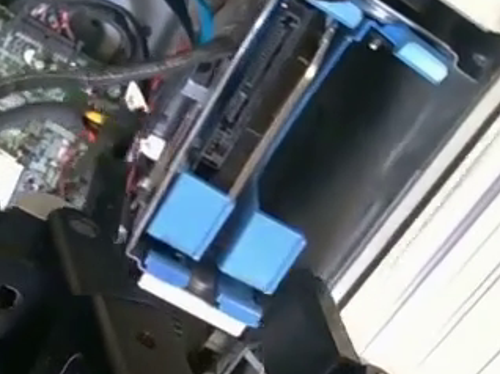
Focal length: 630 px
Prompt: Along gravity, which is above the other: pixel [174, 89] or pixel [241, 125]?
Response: pixel [241, 125]

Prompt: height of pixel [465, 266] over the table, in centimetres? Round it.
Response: 0 centimeters

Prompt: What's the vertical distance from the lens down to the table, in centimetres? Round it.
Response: 36 centimeters

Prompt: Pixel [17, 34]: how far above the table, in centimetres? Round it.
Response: 3 centimeters

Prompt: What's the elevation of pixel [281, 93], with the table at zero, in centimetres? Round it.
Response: 15 centimeters

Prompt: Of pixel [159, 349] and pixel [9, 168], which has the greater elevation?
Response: pixel [159, 349]

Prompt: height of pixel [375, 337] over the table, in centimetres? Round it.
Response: 0 centimeters

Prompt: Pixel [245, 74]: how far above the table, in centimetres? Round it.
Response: 15 centimeters

